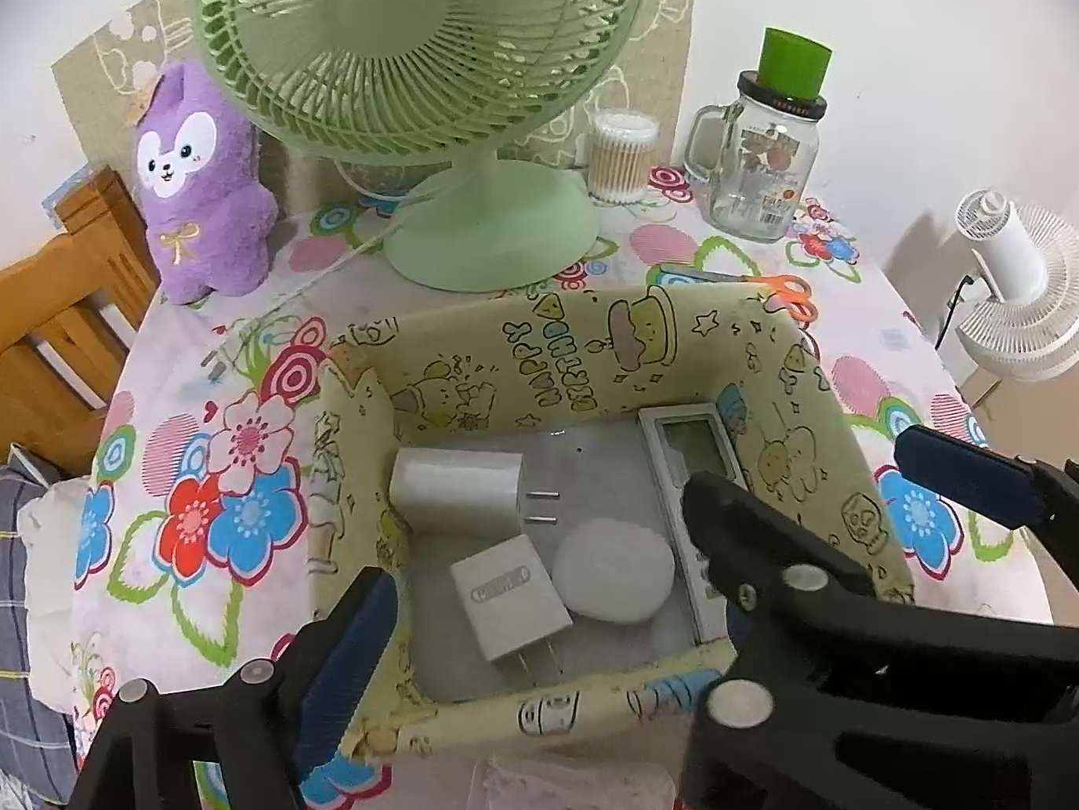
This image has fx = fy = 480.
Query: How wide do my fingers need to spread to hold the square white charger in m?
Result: 0.04
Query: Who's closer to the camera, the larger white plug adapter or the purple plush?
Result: larger white plug adapter
